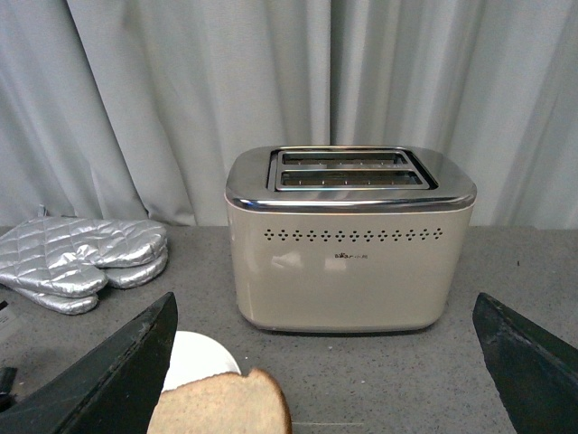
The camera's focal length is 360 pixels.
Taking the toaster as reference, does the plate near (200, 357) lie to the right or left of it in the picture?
Left.

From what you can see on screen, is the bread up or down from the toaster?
Down.

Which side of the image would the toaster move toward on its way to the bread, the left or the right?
Left.

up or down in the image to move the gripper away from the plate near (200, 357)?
Up.

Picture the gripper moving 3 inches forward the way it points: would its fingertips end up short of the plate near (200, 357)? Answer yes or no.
Yes.

